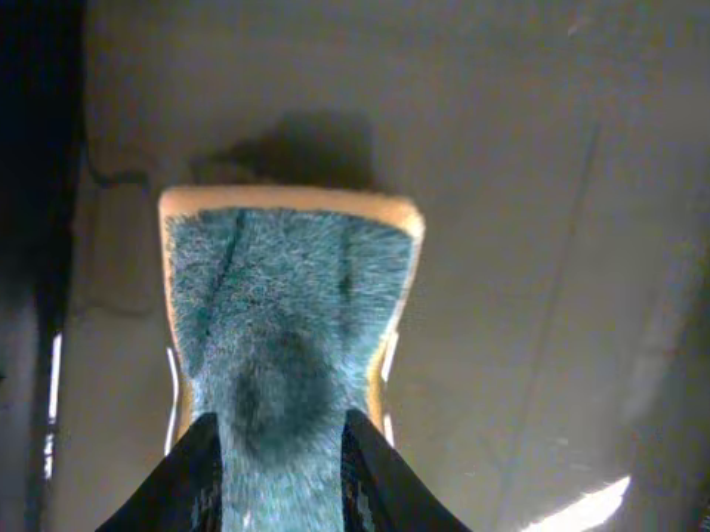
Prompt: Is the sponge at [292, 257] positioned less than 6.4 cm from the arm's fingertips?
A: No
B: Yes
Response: B

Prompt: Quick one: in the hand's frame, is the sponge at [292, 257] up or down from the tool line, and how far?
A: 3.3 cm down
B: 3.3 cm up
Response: B

